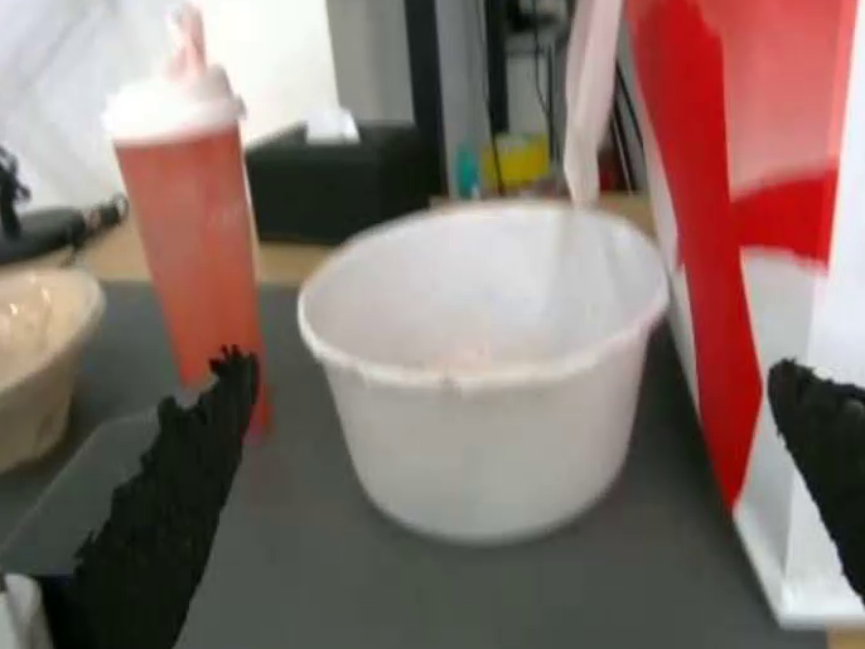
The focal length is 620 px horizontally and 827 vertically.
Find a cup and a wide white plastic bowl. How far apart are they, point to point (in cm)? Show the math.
Cup: pixel (173, 124), depth ~ 37.2 cm
Wide white plastic bowl: pixel (476, 332), depth ~ 51.2 cm
Offset across the image ~ 20.7 cm
Depth offset = 51.2 - 37.2 = 14.0 cm
Distance = sqrt(offset across the image**2 + depth offset**2) = sqrt(20.7**2 + 14.0**2) = 25.0 cm
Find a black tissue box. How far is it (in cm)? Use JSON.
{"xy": [317, 193], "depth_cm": 75.9}
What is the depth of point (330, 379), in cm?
35.3
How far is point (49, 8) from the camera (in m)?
1.00
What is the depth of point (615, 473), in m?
0.39
